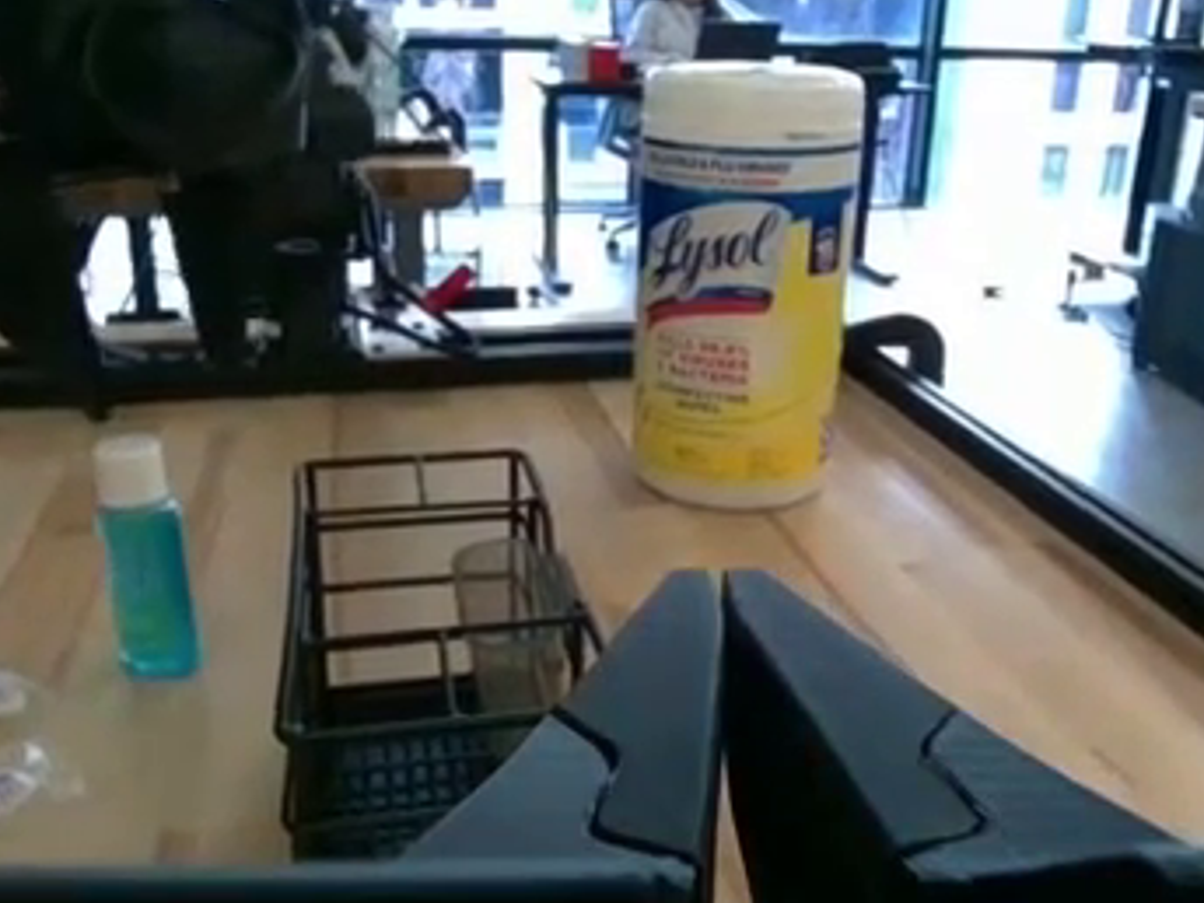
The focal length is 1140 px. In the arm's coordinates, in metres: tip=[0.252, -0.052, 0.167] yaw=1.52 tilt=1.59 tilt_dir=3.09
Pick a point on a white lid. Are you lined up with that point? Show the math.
White lid: at (750, 103)
Where the gripper would land if lowered vertically: below the image
Gap right in the image ≈ 0.041 m
Gap up in the image ≈ 0.427 m
Image right, in the arm's axes = (cos(yaw), sin(yaw)) = (cos(1.52), sin(1.52)) = (0.051, 0.999)
Image up, in the arm's axes = (-sin(yaw), cos(yaw)) = (-0.999, 0.051)
Move = gap right × image right + gap up × image up = 0.041 × (0.051, 0.999) + 0.427 × (-0.999, 0.051) = (-0.424, 0.063) m
New position = tip + move = (0.252, -0.052) + (-0.424, 0.063) = (-0.172, 0.011) m
Distance to move = √((-0.424)² + 0.063²) = 0.429 m
Lined up (within 0.02 m)? 0.429 ≥ 0.02, so no
